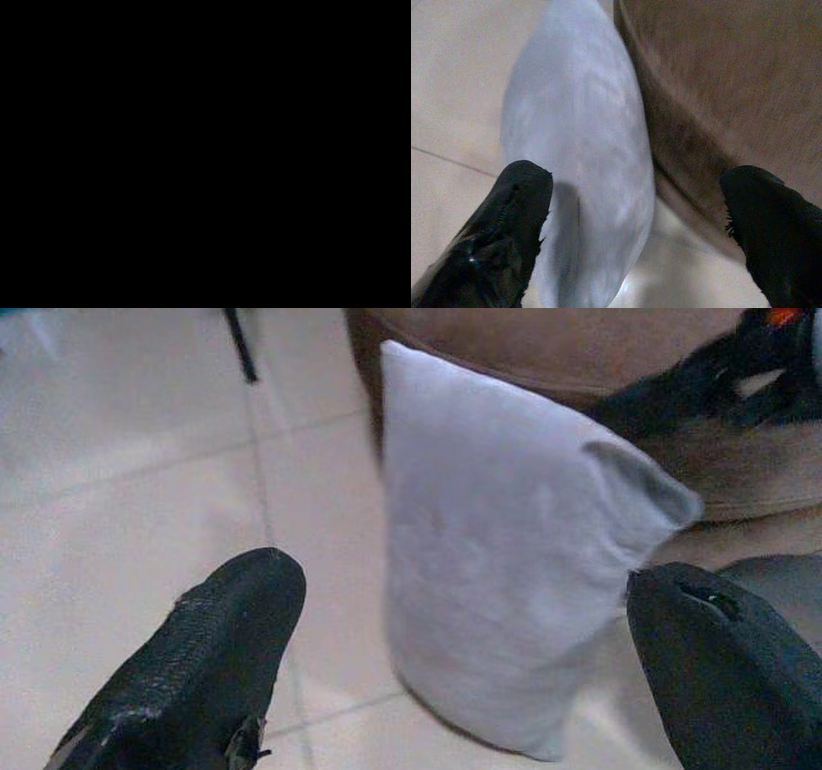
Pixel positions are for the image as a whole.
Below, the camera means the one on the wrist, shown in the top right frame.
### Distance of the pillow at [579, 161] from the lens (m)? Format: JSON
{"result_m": 0.131}

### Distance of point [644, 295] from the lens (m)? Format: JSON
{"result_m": 0.453}

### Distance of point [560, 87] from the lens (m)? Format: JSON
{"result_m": 0.161}

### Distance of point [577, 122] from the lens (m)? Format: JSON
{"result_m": 0.146}

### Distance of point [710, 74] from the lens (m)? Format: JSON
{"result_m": 0.175}

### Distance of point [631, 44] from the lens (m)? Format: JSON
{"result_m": 0.219}

